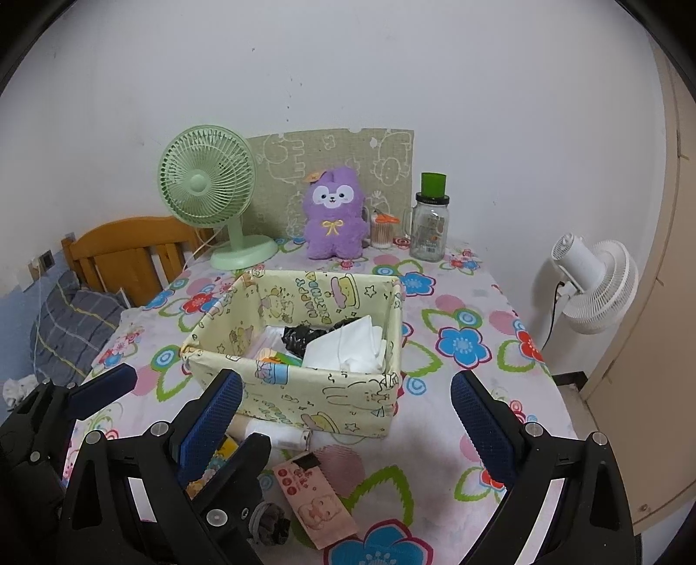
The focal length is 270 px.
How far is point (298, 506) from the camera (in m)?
0.170
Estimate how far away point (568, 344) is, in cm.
85.0
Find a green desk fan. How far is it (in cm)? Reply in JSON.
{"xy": [206, 175], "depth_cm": 40.1}
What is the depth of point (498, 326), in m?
0.364
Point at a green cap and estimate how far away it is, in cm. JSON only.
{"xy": [431, 181], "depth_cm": 47.1}
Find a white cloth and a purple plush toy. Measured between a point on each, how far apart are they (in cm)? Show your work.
White cloth: pixel (353, 348), depth ≈ 22.7 cm
Purple plush toy: pixel (337, 228), depth ≈ 54.1 cm
Difference in the image plane ≈ 18.8 cm
Depth difference = 54.1 - 22.7 = 31.4 cm
Straight-line distance = √(difference in the image plane² + depth difference²) = √(18.8² + 31.4²) = 36.6 cm
